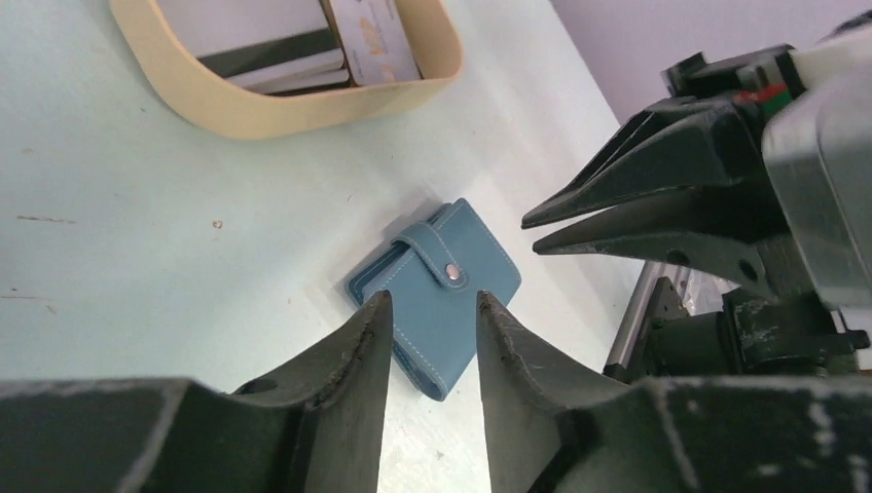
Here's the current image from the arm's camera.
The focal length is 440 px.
If the gripper moves 5.6 cm in the direction it points, is it still short of the tray near <257, 108>, or not?
yes
If the gripper moves 7 cm in the direction it points, is it still short of the credit cards near <287, 62>, or not?
yes
can u tell if the credit cards near <287, 62> is left or right of gripper
Tell me briefly.
Left for the credit cards near <287, 62>.
